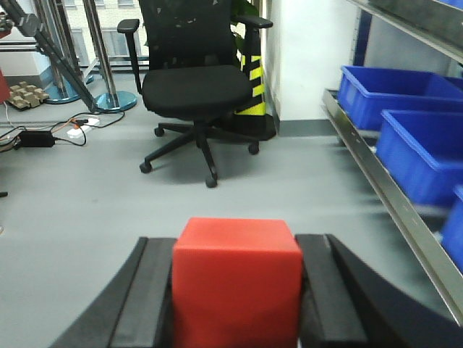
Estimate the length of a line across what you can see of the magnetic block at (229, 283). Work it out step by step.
Actual span ≈ 3.2 cm
Opposite edges: (172, 283), (301, 283)
Span in the image = 301 − 172 = 129 px
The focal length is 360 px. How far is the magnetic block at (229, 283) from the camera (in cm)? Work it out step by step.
Depth = focal length × actual span ÷ span in the image = 360 × 3.2 ÷ 129 = 8.9 cm
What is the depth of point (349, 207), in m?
1.595
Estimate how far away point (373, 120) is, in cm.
145.2
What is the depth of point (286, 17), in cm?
180.8
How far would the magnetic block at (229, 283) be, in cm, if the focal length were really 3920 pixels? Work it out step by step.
Depth = focal length × actual span ÷ span in the image = 3920 × 3.2 ÷ 129 = 97.2 cm
